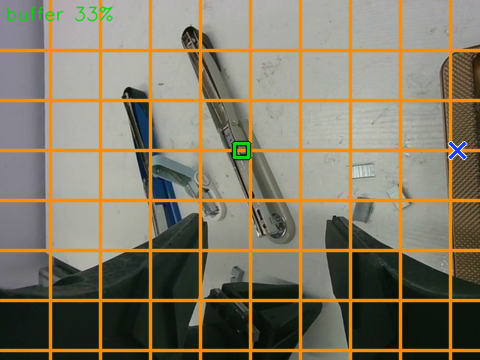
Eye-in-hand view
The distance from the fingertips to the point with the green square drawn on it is 0.22 metres.
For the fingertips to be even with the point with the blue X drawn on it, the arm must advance 0.08 metres.
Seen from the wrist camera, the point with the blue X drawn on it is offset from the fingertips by 0.13 metres right.
